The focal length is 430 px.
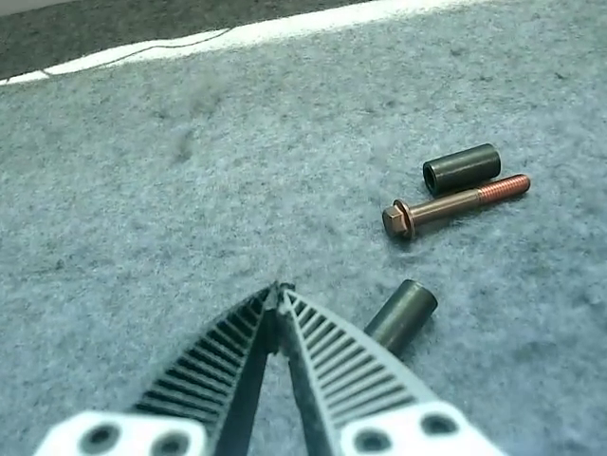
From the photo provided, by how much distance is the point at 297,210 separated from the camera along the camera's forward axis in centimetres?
23.2

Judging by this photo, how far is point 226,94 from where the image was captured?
0.964ft

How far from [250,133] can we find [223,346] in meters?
0.189

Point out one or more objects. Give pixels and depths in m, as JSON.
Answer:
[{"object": "long bolt", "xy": [454, 203], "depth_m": 0.209}]

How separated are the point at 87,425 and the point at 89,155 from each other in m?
0.247

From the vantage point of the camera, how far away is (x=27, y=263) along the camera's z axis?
241 mm

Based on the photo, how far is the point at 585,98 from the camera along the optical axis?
0.243m

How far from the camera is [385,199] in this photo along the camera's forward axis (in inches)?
8.93

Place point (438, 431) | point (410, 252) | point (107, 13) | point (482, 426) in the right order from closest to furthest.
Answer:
point (438, 431), point (482, 426), point (410, 252), point (107, 13)

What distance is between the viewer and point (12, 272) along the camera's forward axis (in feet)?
0.786

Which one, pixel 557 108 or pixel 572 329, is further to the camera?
pixel 557 108

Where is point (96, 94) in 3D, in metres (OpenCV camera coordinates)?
(-0.153, -0.098, 0.317)

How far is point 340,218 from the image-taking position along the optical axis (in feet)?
0.737

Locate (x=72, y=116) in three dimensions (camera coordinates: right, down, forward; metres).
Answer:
(-0.166, -0.079, 0.308)

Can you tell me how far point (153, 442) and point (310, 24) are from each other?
0.317 m

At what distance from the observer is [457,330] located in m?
0.185

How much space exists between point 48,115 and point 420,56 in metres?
0.267

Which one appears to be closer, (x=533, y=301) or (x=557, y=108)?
(x=533, y=301)
